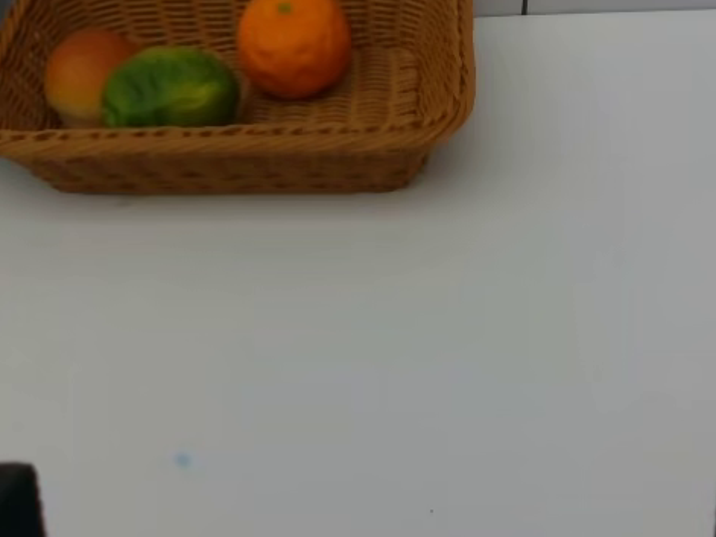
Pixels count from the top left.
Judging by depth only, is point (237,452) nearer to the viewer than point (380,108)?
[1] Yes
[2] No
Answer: 1
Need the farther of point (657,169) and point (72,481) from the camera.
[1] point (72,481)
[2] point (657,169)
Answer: 2
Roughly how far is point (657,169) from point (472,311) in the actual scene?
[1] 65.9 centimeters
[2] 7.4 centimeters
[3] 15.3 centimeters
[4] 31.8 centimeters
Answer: 3
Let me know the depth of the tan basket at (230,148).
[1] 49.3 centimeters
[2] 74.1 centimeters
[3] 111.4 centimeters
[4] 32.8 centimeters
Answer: 1
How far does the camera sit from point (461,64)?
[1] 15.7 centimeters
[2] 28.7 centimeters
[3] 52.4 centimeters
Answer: 3
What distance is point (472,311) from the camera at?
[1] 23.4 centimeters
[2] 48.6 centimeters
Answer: 2
